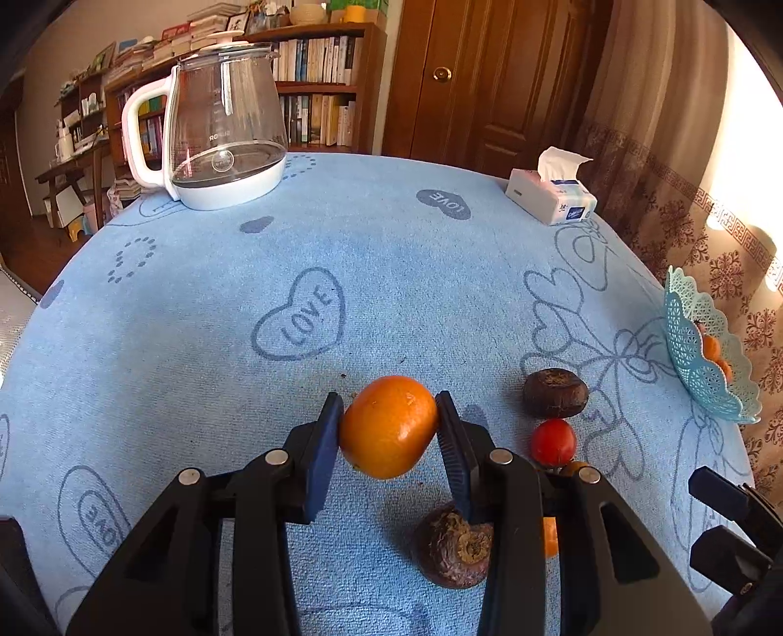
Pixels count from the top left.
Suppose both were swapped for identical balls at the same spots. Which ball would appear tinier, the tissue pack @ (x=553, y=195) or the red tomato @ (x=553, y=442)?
the tissue pack
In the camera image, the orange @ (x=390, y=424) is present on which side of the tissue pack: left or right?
left
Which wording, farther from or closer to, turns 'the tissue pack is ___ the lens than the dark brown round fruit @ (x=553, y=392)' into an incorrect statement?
closer to
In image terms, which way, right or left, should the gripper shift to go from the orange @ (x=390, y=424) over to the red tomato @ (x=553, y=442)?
right
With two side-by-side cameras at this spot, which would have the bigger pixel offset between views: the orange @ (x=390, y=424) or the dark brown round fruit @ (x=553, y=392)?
the orange
